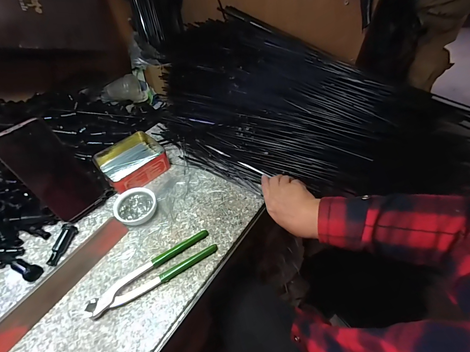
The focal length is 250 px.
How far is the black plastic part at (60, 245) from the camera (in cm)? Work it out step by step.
Edge pixels: (73, 225), (47, 264)
Real size across the view ≈ 7.9 cm
Apparent size = √((73 - 47)² + (264 - 225)²) = 47 px
Distance from the camera = focal length × real size / apparent size = 250 × 7.9 / 47 = 42.0 cm
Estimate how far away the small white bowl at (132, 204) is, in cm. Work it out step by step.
Edge pixels: (112, 206), (157, 206)
Real size across the view ≈ 8.1 cm
Apparent size = 157 - 112 = 45 px
Distance from the camera = focal length × real size / apparent size = 250 × 8.1 / 45 = 45.0 cm
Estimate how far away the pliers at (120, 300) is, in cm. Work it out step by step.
Edge pixels: (85, 309), (208, 235)
Real size across the view ≈ 22.3 cm
Apparent size = √((208 - 85)² + (309 - 235)²) = 144 px
Distance from the camera = focal length × real size / apparent size = 250 × 22.3 / 144 = 38.7 cm
